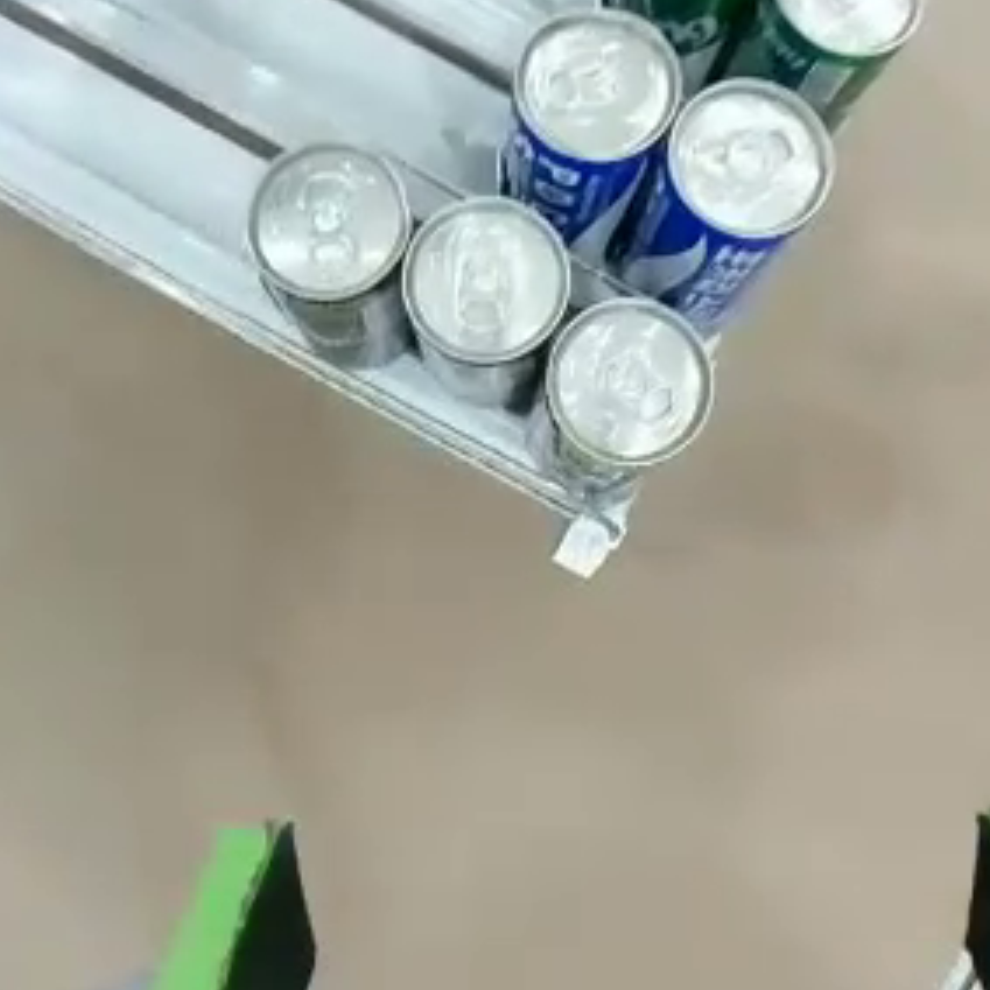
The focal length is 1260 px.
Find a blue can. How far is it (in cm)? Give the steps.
Position in the image: (743, 183)
Endpoints: (664, 159), (788, 238)
Size in pixels = √((788 - 664)² + (238 - 159)²) = 147 px
Real size ≈ 4.5 cm
Depth = focal length · real size / size in pixels = 1260 · 4.5 / 147 = 38.6 cm
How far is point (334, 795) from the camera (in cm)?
47.6
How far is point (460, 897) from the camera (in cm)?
47.8
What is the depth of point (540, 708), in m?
0.492
